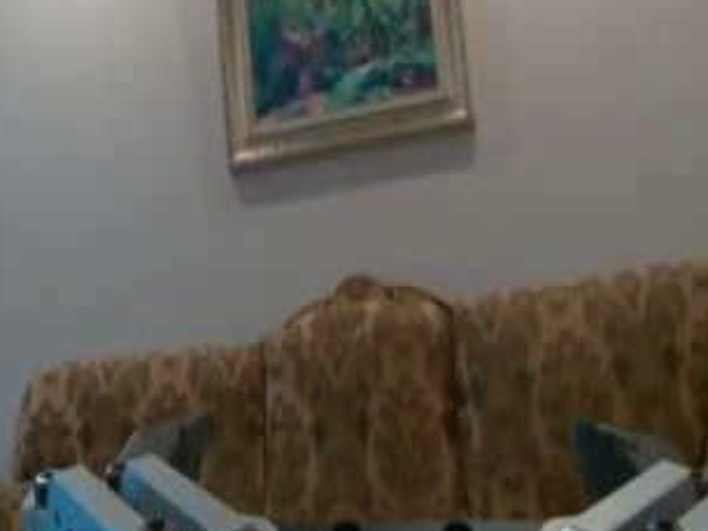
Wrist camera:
Operator: Does pixel column 636, row 406 appear deeper in the image than pixel column 33, row 306? Answer yes or no.
Robot: no
Operator: What's the distance between pixel column 8, row 29 and the framed painting seen at column 343, row 17, in meters?
Robot: 1.21
Operator: please estimate depth for the framed painting seen at column 343, row 17
[meters]
Robot: 2.43
Operator: Pixel column 541, row 406 nearer to the lens than pixel column 8, row 29? Answer yes or no.
Robot: yes
Operator: Estimate how far from the lens pixel column 541, row 234 is. [meters]
Robot: 2.33
